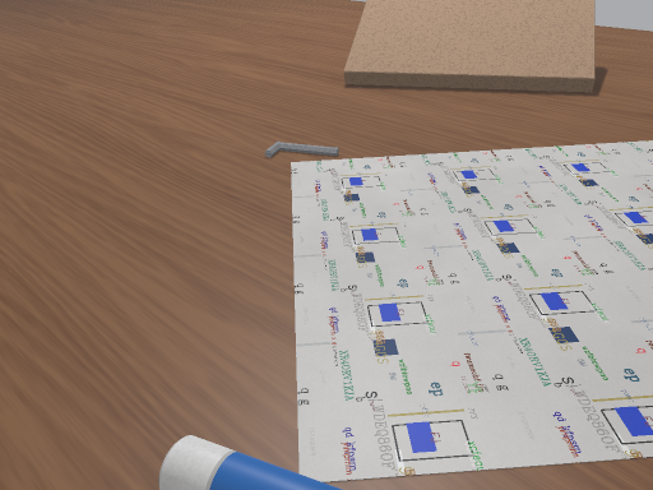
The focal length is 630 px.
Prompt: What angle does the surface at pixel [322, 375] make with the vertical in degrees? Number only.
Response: 90

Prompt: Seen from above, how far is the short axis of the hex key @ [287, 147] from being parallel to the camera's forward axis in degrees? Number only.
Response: 21

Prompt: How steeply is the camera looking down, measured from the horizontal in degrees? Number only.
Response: 29

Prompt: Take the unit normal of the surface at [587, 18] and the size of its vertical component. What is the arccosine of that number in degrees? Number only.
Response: 26

